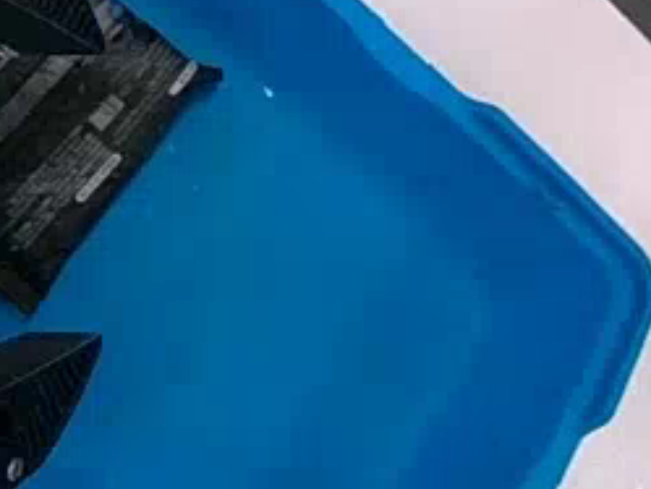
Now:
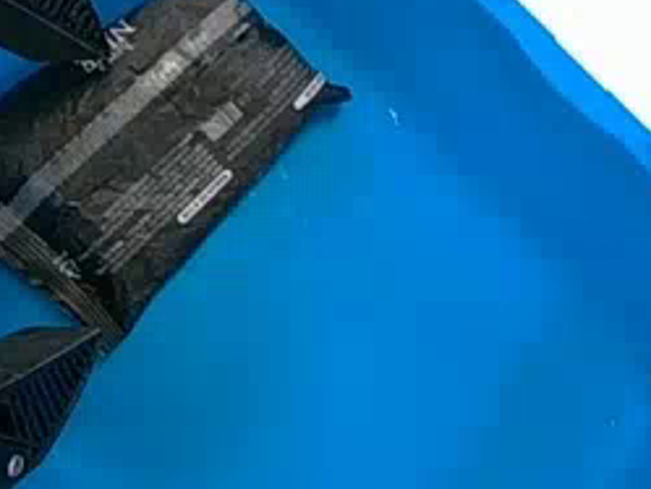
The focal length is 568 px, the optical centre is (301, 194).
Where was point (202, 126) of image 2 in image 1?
[89, 118]
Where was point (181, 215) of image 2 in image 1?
[79, 195]
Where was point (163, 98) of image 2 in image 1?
[51, 96]
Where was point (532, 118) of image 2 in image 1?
[373, 90]
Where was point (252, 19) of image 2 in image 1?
[125, 19]
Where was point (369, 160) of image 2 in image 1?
[246, 131]
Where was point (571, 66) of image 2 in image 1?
[397, 46]
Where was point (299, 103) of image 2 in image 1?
[174, 90]
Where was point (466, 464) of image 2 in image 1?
[342, 374]
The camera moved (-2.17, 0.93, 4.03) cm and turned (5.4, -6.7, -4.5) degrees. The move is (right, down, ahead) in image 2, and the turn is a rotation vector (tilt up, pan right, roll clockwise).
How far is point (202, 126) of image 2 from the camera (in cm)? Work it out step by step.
Same point in image 1: (89, 118)
Lens distortion: small
Without the rotation = (89, 118) rotated by (-5.4, 6.7, 4.5) degrees = (168, 161)
Shift in y = 161 - 126 = 35 px
Pixels from centre = 161 - 194 = -33 px
Depth = (focal length × move down - pixels from centre × move ahead) / shift = (568 × 0.93 - (-33) × 4.03) / 35 = (528.24 - (-132.99)) / 35 = 661.23 / 35 = 18.9 cm
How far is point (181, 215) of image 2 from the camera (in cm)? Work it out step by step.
Same point in image 1: (79, 195)
Lens distortion: small
Without the rotation = (79, 195) rotated by (-5.4, 6.7, 4.5) degrees = (150, 233)
Shift in x = 150 - 181 = -31 px
Pixels from centre = 150 - 301 = -151 px
Depth = (focal length × move right - pixels from centre × move ahead) / shift = (568 × (-2.17) - (-151) × 4.03) / (-31) = (-1232.56 - (-608.53)) / (-31) = -624.03 / (-31) = 20.1 cm
